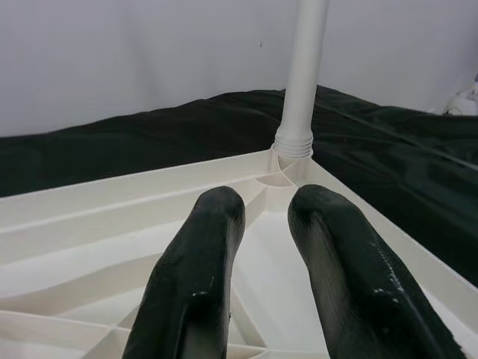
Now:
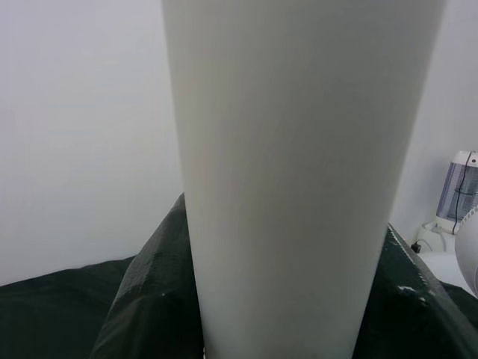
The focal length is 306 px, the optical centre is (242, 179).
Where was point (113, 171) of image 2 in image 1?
out of view
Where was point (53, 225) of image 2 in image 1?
[110, 49]
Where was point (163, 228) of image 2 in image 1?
on the gripper
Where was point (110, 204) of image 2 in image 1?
[163, 28]
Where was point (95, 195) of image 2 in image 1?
[147, 16]
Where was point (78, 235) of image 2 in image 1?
[135, 63]
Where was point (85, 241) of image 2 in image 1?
[143, 70]
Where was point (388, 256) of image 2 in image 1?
on the gripper
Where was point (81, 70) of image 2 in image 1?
out of view
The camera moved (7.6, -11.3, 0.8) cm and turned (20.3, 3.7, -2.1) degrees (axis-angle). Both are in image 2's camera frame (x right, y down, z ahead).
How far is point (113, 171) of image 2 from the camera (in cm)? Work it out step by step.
Same point in image 1: out of view, so can't triangulate
Depth: about 54.0 cm
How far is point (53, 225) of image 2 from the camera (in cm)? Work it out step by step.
Same point in image 1: (110, 49)
Lens distortion: small
Corrected for the turn = (110, 49) rotated by (-20.3, -3.7, 2.1) degrees = (101, 158)
Shift in y = 158 - 225 = -67 px
Pixels from centre = 158 - 179 = -21 px
Depth = (focal length * move down - pixels from centre * move ahead) / shift = (306 * (-11.3) - (-21) * 0.8) / (-67) = (-3457.8 - (-16.8)) / (-67) = -3441 / (-67) = 51.4 cm
